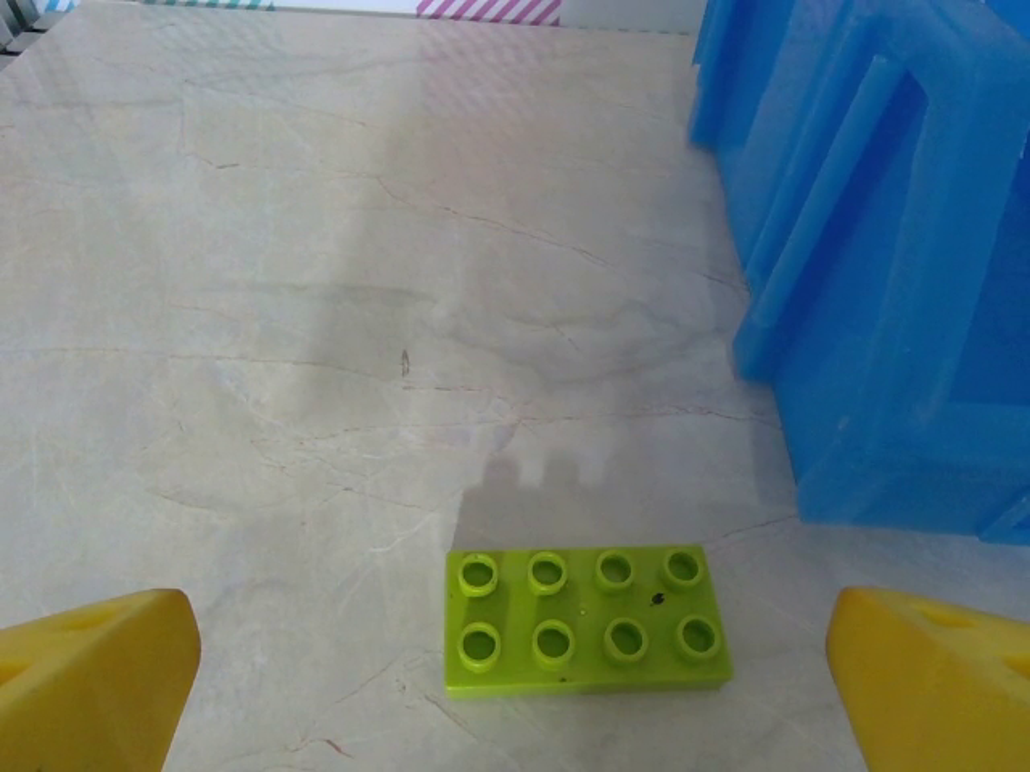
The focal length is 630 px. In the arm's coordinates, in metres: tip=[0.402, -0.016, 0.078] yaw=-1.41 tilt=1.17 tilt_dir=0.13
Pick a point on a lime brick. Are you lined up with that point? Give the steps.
Lime brick: pixel (583, 618)
Spot straight below the gripper: (495, 726)
Offset right in the image ≈ 0.019 m
Offset up in the image ≈ 0.019 m
Image right, in the arm's axes = (cos(yaw), sin(yaw)) = (cos(-1.41), sin(-1.41)) = (0.160, -0.987)
Image up, in the arm's axes = (-sin(yaw), cos(yaw)) = (0.987, 0.160)
Move = offset right × image right + offset up × image up = 0.019 × (0.160, -0.987) + 0.019 × (0.987, 0.160) = (0.022, -0.016) m
New position = tip + move = (0.402, -0.016) + (0.022, -0.016) = (0.424, -0.032) m
Distance to move = √(0.022² + (-0.016)²) = 0.027 m
Lined up (within 0.02 m)? 0.027 ≥ 0.02, so no
